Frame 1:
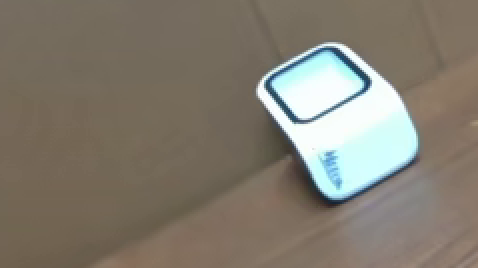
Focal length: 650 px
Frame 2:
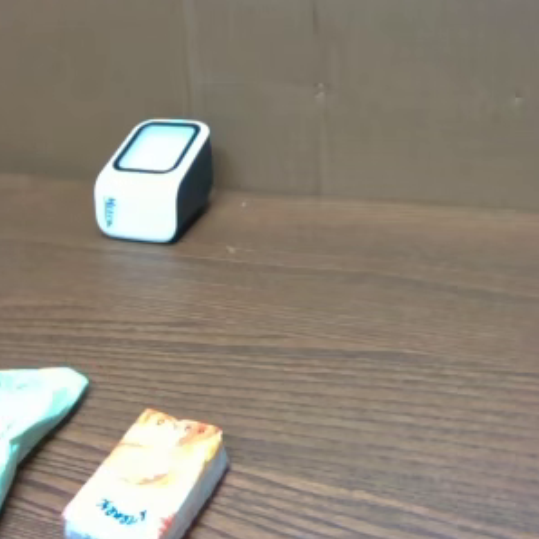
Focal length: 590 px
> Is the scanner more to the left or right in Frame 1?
right
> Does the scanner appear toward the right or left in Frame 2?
left
